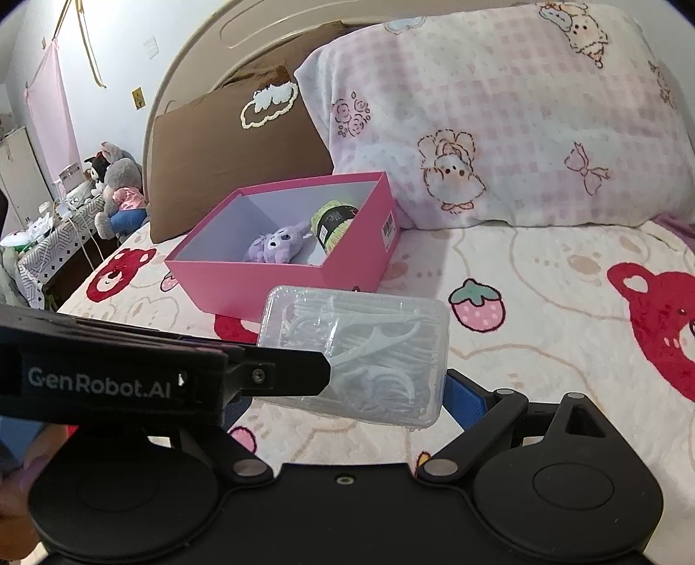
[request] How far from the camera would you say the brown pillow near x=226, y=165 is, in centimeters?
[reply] approximately 64.3 centimeters
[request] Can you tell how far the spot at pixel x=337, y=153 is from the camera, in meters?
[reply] approximately 0.512 meters
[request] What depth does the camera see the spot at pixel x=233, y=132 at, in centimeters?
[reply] approximately 61.6 centimeters
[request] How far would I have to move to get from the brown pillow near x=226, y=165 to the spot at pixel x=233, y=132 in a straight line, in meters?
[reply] approximately 0.077 meters
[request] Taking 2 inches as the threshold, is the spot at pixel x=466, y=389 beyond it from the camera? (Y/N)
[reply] Y
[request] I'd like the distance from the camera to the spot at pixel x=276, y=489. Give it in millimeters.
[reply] approximately 51 millimeters
